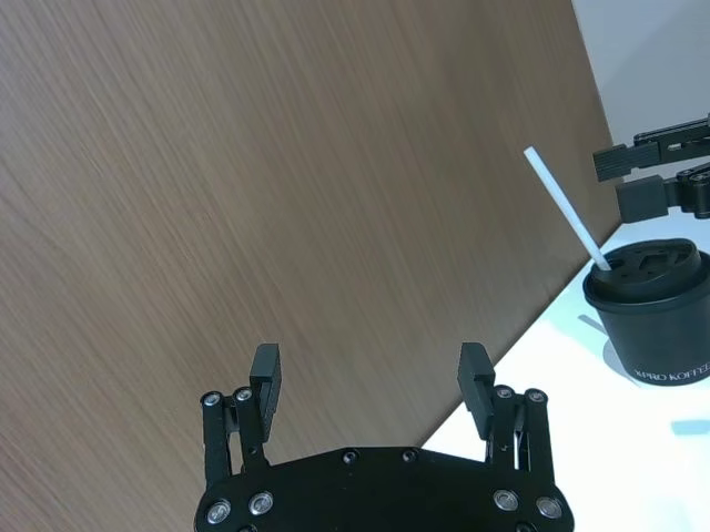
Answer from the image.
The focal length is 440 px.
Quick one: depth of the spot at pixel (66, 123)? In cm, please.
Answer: Roughly 26 cm from the viewpoint.
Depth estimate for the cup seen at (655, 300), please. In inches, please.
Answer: Roughly 12 in from the viewpoint.
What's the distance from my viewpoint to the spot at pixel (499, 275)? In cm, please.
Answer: Depth: 49 cm.
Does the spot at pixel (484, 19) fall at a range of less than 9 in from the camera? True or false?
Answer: False
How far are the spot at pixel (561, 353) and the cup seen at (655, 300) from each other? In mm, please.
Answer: Estimated: 151 mm.
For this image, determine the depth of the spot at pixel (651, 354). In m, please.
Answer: About 0.33 m from the camera.
